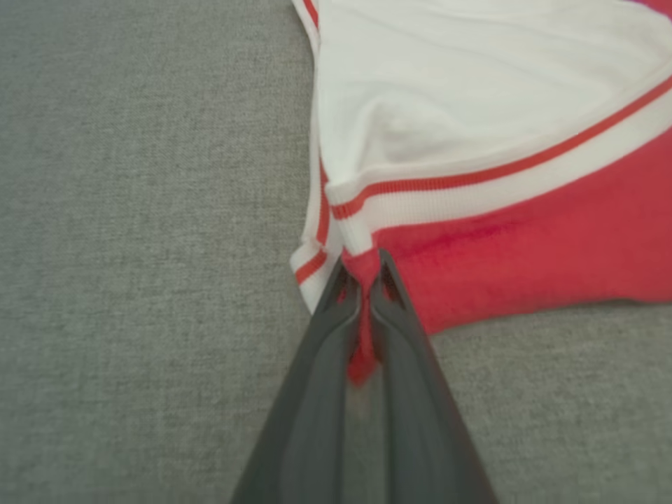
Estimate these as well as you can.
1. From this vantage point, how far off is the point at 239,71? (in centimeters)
14.0 cm
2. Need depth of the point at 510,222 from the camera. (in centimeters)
10.5 cm
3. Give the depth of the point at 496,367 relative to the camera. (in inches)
3.6 in
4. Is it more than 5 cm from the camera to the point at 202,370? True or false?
true
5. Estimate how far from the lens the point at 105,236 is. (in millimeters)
114 mm
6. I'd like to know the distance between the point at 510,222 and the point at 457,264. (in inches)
0.9 in
